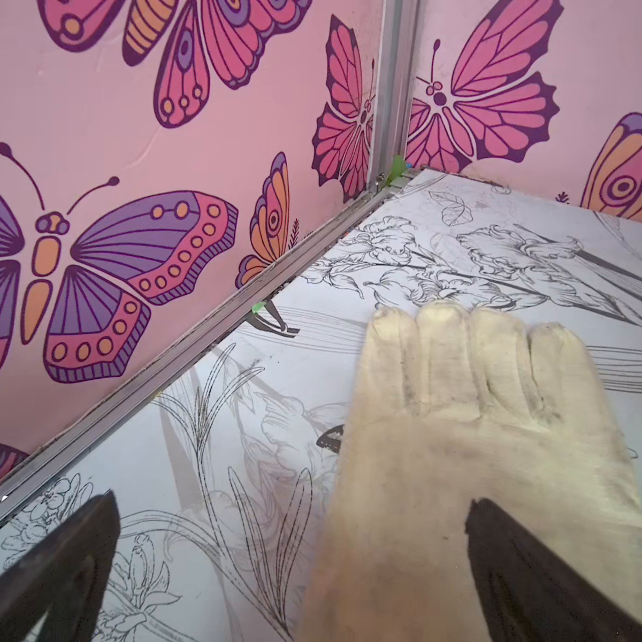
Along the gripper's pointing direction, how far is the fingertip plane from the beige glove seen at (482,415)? roughly 3.4 inches
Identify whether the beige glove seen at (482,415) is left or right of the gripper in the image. right
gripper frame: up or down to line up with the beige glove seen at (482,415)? down
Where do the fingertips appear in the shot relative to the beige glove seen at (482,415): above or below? below
